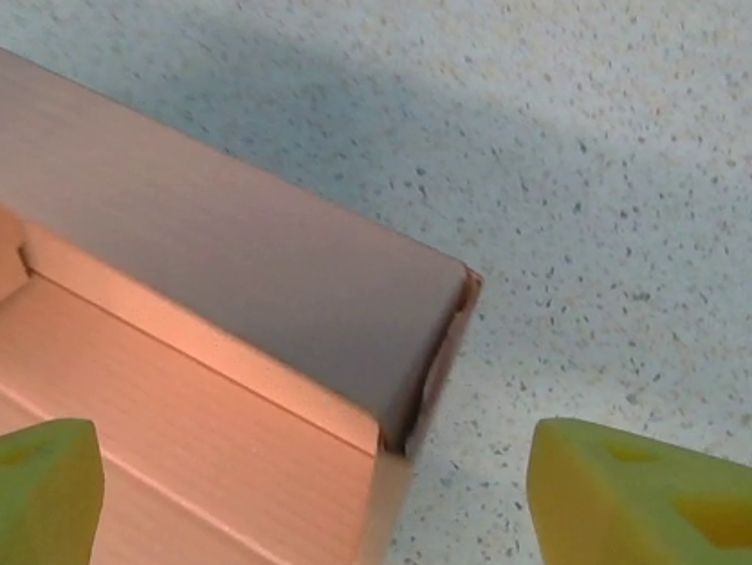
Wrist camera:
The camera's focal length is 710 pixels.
how far do the fingers have to go forward to get to the paper box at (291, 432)
Tell me briefly.
Something like 3.5 in.
side-to-side offset of the paper box from fingertips
Tell me briefly.
Approximately 0.2 in left.
